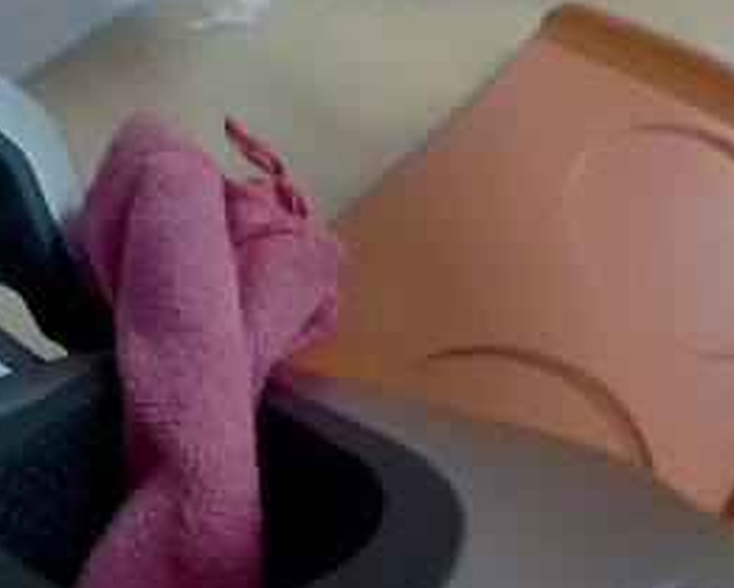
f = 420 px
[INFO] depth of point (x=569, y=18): 6.6in.
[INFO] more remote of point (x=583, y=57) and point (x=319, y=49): Point (x=319, y=49).
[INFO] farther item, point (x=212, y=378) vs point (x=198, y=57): Point (x=198, y=57).
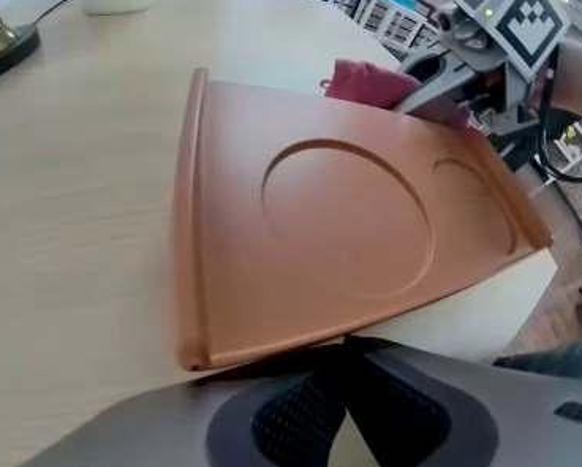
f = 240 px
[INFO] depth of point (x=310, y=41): 14.5in.
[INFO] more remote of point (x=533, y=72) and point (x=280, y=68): Point (x=280, y=68).
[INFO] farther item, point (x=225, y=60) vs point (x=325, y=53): Point (x=325, y=53).
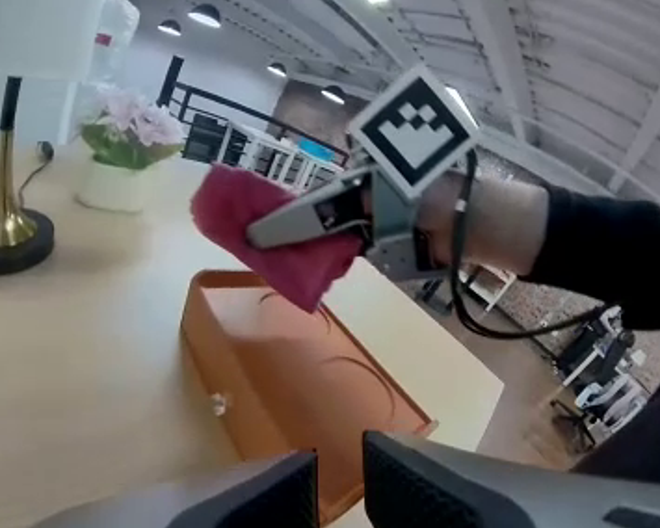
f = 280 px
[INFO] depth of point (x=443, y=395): 16.2in.
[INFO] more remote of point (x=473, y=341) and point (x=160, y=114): Point (x=473, y=341).
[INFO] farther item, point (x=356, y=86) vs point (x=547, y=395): Point (x=356, y=86).
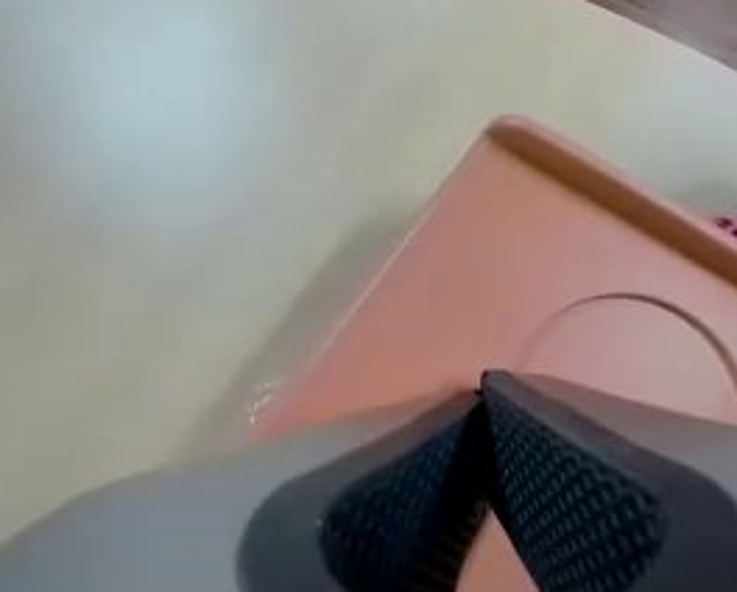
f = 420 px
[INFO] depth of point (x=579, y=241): 5.0in.
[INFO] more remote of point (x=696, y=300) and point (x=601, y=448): Point (x=696, y=300).
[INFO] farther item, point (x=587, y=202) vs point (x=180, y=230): Point (x=180, y=230).
